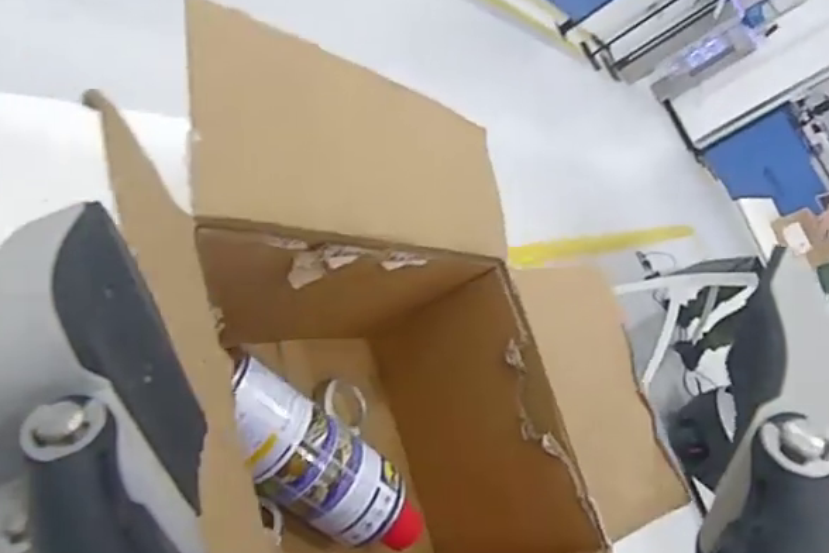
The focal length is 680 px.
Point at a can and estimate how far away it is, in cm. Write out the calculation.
Position in the image: (309, 459)
Opposite edges: (285, 509), (344, 423)
Size in pixels = √((344 - 285)² + (509 - 423)²) = 104 px
Actual size ≈ 6.5 cm
Distance = focal length · actual size / size in pixels = 680 · 6.5 / 104 = 42.5 cm
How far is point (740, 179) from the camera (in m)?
6.186
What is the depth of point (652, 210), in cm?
444.7
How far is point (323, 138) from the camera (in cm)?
41.3
